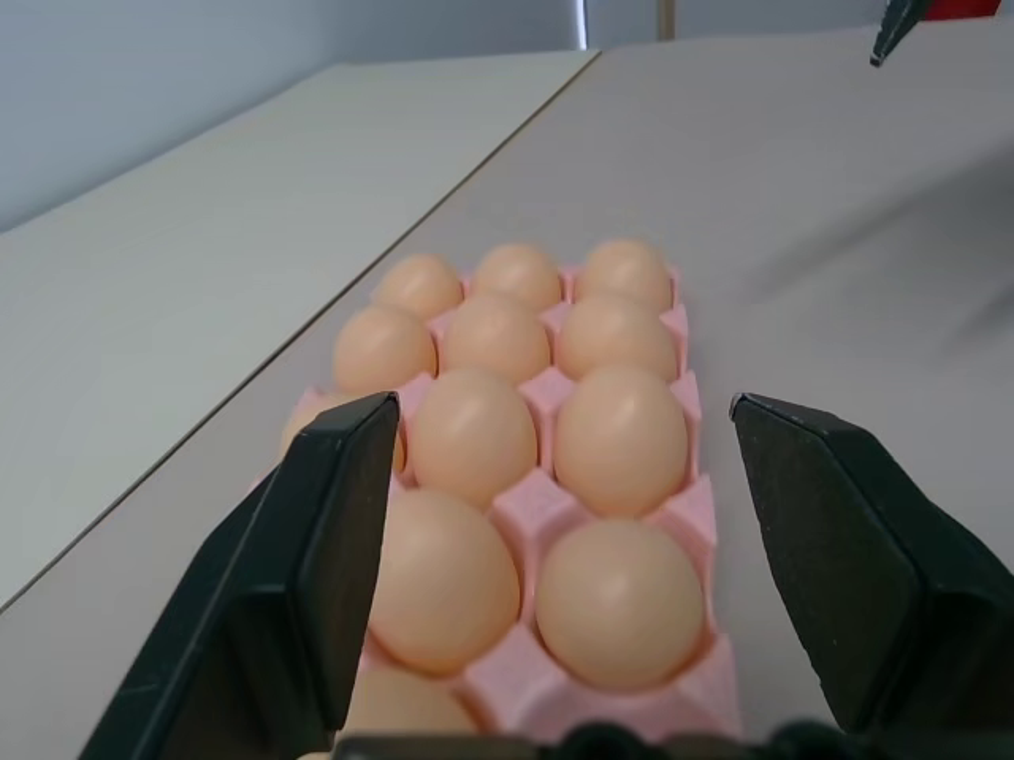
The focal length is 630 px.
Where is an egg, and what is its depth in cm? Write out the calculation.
Pixel: (618, 594)
Edge pixels: (620, 520), (620, 689)
Span in the image = 689 - 520 = 169 px
Actual span: about 3.6 cm
Distance = focal length * actual span / span in the image = 630 * 3.6 / 169 = 13.4 cm
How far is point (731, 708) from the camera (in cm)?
12.1
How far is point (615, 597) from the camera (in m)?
0.130
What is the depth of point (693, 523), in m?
0.153
